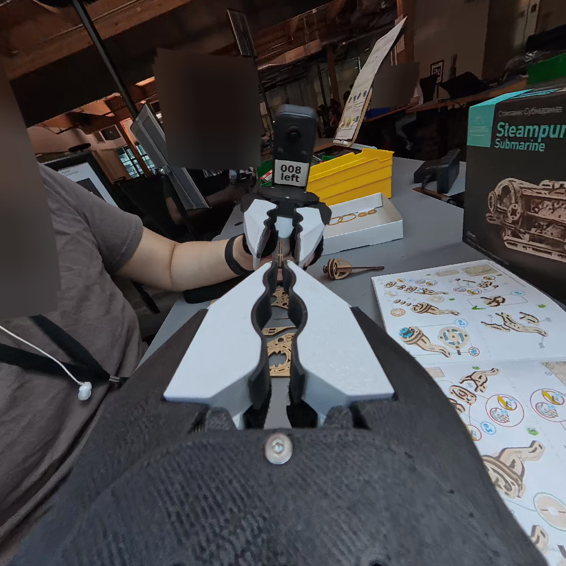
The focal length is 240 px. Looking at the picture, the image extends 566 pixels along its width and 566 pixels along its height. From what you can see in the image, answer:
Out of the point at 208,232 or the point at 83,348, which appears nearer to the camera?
the point at 83,348

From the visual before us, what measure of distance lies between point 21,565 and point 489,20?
8.556 meters

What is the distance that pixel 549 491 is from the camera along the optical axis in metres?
0.134

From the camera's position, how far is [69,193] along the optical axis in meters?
0.361

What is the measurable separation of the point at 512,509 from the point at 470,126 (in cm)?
35.0

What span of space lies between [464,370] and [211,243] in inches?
15.45

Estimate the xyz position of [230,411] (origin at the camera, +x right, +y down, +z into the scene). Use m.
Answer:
(-0.015, 0.037, 0.069)

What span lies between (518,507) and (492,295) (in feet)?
0.575

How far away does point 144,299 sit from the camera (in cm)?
91.9

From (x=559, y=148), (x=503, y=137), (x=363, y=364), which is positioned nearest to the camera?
(x=363, y=364)

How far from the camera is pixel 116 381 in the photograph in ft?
1.056

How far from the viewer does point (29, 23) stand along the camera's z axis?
10.765ft

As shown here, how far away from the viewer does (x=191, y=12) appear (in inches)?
146.53

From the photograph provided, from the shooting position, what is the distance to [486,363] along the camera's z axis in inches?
7.91

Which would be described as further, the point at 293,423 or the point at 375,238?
the point at 375,238

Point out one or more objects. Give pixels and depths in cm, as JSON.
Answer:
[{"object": "wooden pin", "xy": [280, 251], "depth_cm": 18.3}]

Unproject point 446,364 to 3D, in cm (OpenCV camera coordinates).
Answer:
(14.4, 7.2, 21.0)

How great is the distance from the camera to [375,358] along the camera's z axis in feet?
0.245
